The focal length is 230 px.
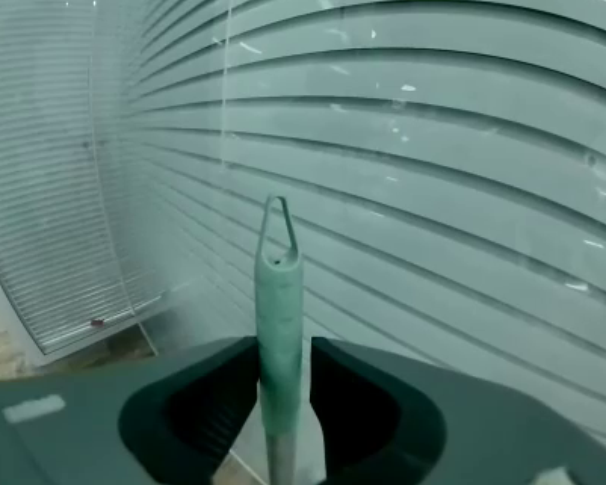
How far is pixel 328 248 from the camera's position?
0.400 ft

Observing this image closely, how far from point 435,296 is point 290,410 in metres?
0.09

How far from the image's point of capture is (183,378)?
0.199 ft

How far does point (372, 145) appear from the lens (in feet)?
0.29

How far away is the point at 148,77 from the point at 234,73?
7.42 inches

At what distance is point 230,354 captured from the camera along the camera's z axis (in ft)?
0.27

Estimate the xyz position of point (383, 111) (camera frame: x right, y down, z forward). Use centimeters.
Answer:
(3.3, -5.3, 8.2)

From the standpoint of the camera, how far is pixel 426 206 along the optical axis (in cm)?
8.5

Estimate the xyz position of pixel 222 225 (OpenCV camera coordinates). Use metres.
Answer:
(-0.067, -0.014, 0.182)

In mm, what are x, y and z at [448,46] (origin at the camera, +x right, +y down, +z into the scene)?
(53, -69, 58)

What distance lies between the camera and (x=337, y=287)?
0.416ft

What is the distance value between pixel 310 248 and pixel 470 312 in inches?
3.35

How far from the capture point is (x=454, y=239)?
0.268ft

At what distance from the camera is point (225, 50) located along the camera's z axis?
4.72 inches

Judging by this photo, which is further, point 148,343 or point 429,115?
point 148,343

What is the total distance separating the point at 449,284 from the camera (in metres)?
0.09

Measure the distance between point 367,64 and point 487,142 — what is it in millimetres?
56

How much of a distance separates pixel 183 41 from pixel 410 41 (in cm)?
19.5

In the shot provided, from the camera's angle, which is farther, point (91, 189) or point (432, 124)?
point (91, 189)

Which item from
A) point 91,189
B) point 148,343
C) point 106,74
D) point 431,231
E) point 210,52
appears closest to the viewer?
point 431,231

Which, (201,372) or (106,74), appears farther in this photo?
(106,74)

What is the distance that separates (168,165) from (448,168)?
10.02 inches

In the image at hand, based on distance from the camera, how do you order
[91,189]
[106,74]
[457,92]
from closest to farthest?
[457,92] → [106,74] → [91,189]
